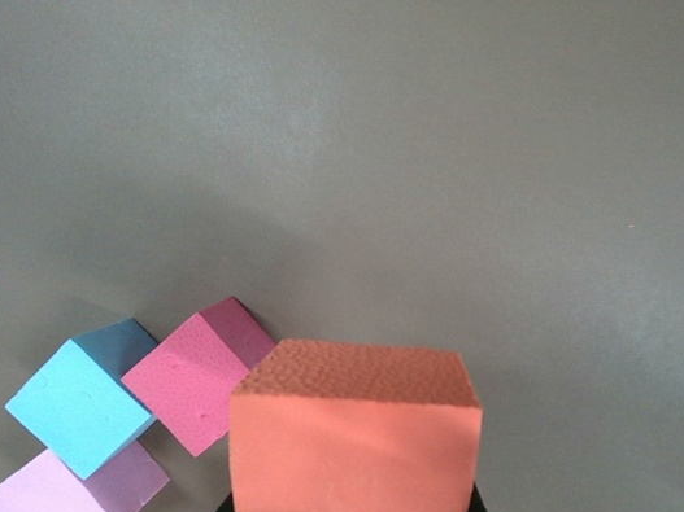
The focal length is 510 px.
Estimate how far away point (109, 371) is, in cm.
27.2
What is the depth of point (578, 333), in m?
0.32
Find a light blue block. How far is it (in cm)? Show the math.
Position in the image: (75, 405)
Opposite edges: (57, 352), (141, 432)
Size in pixels = sqrt((141 - 57)^2 + (432 - 352)^2) = 116 px
Physical size ≈ 6.1 cm
Distance from the camera = focal length * physical size / size in pixels = 510 * 6.1 / 116 = 26.8 cm
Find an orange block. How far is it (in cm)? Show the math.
Position in the image: (354, 437)
Opposite edges: (231, 480), (473, 480)
Size in pixels = 473 - 231 = 242 px
Physical size ≈ 5.7 cm
Distance from the camera = focal length * physical size / size in pixels = 510 * 5.7 / 242 = 12.0 cm
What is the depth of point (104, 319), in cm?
32.7
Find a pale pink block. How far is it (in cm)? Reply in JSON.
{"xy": [43, 506], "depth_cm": 28.9}
